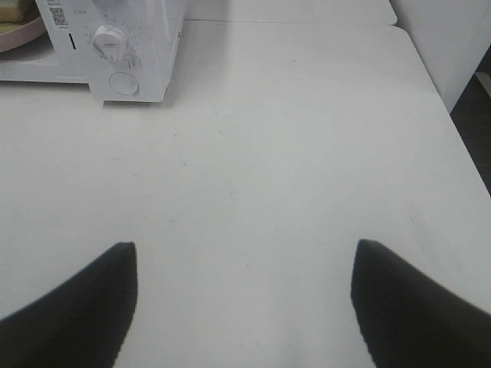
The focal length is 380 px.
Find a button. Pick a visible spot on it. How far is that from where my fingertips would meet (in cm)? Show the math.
Where the fingertips would meet: at (245, 268), depth ≈ 12.0 cm
Button: at (123, 83), depth ≈ 49.3 cm
Forward = object depth − fingertip depth = 49.3 − 12.0 = 37.3 cm
Right of the fingertips ≈ -15.5 cm
Down from the fingertips ≈ -14.0 cm
Straight-line distance = √(forward² + right² + down²) = √(37.3² + (-15.5)² + (-14.0)²) = 42.7 cm
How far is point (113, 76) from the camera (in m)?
0.485
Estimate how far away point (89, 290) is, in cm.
8.7
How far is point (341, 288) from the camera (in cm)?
36.9
